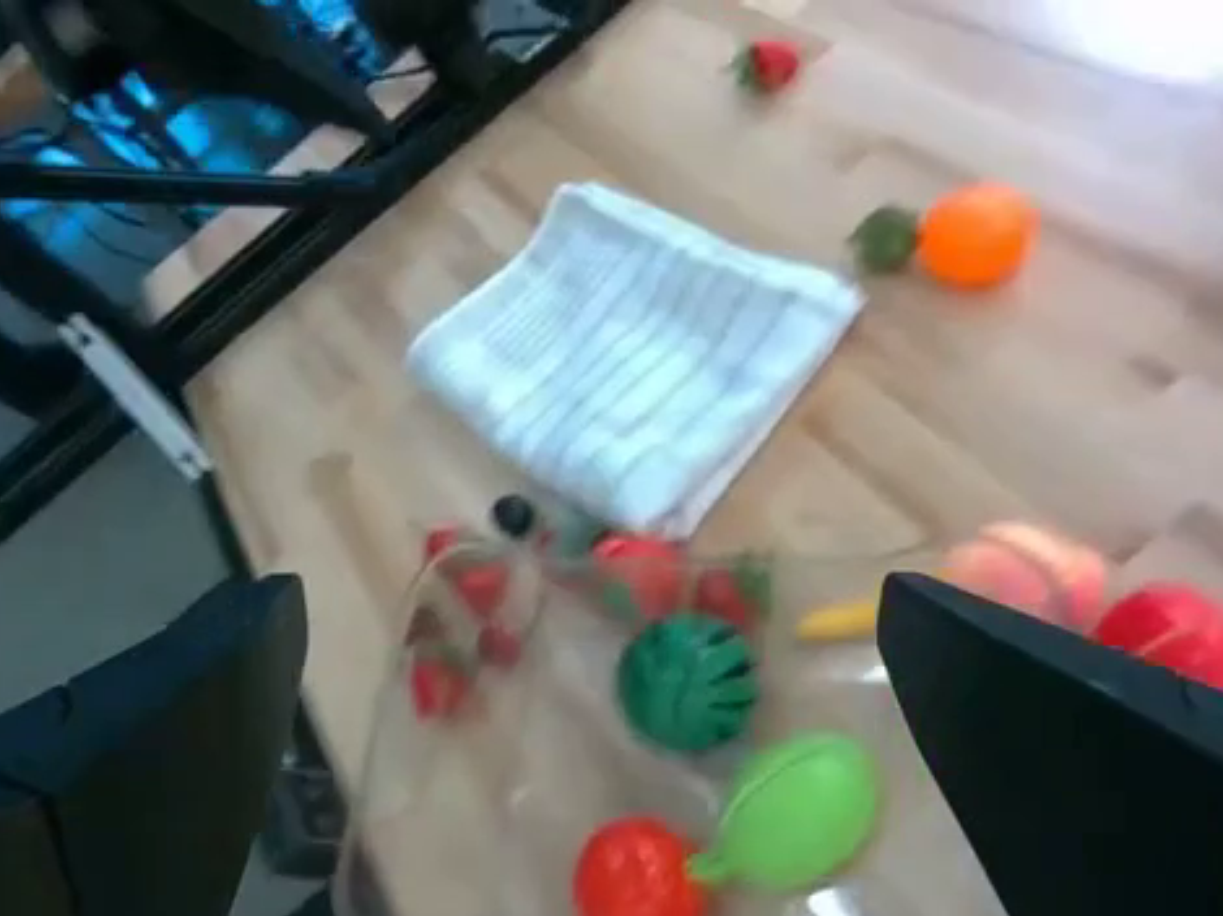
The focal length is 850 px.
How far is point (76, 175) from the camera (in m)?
0.583
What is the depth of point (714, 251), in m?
0.492
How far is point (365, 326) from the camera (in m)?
0.656
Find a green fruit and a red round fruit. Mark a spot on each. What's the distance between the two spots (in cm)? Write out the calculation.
Green fruit: at (688, 690), depth: about 35.4 cm
Red round fruit: at (631, 883), depth: about 34.1 cm
Offset in the image plane: about 7.9 cm
Depth offset = 35.4 - 34.1 = 1.3 cm
Total distance = sqrt(offset in the image plane^2 + depth offset^2) = sqrt(7.9^2 + 1.3^2) = 8.0 cm
